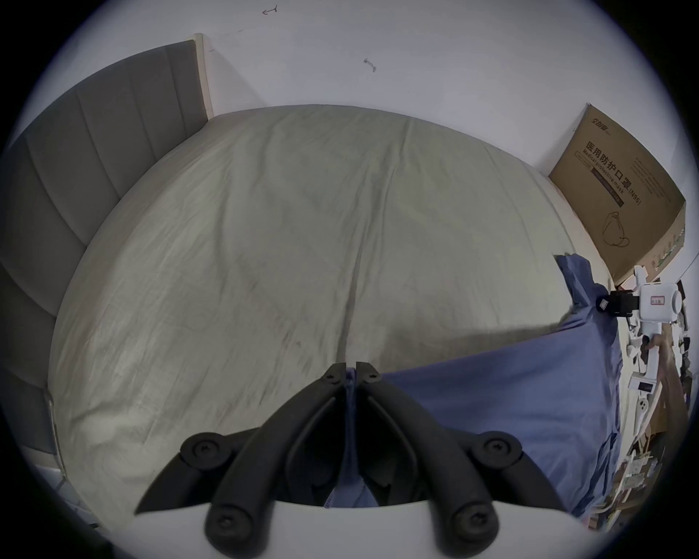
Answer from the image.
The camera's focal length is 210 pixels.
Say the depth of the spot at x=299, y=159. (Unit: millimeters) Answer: approx. 302 mm
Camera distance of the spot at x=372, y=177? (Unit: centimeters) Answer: approx. 28.9 cm
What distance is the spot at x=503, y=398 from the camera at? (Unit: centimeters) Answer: approx. 14.4 cm
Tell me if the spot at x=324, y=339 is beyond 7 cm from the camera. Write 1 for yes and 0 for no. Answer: 1
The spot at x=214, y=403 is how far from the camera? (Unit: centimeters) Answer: approx. 12.5 cm
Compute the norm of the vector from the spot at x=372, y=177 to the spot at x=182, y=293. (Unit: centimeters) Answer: approx. 29.4 cm
